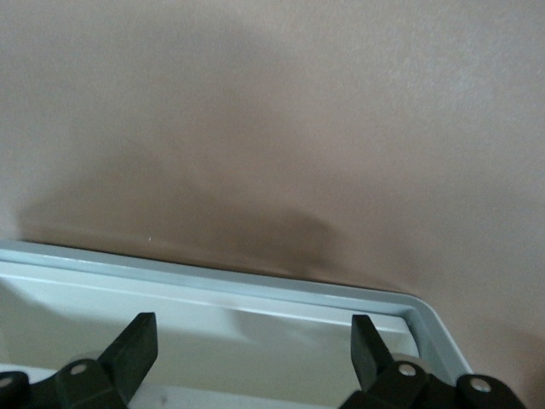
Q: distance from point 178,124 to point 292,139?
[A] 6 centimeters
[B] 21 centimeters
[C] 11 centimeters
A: [A] 6 centimeters
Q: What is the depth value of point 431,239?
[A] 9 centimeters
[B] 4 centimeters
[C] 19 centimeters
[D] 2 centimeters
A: [C] 19 centimeters
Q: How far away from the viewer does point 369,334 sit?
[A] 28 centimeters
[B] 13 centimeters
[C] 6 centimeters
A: [B] 13 centimeters
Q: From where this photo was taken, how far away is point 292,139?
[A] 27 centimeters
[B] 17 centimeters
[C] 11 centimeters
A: [B] 17 centimeters
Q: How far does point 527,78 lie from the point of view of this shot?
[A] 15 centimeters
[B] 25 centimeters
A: [A] 15 centimeters
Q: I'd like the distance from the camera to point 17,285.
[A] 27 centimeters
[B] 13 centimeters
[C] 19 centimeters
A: [C] 19 centimeters
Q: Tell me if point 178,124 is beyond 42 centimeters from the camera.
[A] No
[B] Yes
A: [A] No
